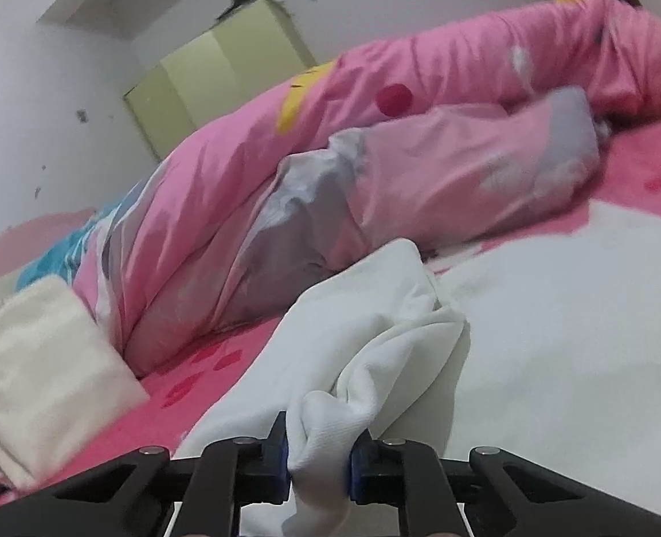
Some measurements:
The direct distance between the spot at pixel (598, 352) and the cream pillow located at (43, 368) works out to 58.6 centimeters.
Along the camera's viewing axis, the spot at pixel (295, 2) is 230.4 centimeters out.
Looking through the camera, the cream pillow located at (43, 368) is about 45.9 centimeters away.
The spot at pixel (473, 191) sits 42.3 centimeters from the camera.
The spot at pixel (242, 63) appears at a camera distance of 210.8 centimeters.
Relative to the camera, the spot at pixel (101, 228) sits at a depth of 60.1 centimeters.
Of the spot at pixel (399, 16) and the spot at pixel (196, 156), the one in front from the camera's view is the spot at pixel (196, 156).
From the lens, the spot at pixel (598, 352) is about 14.7 centimeters away.
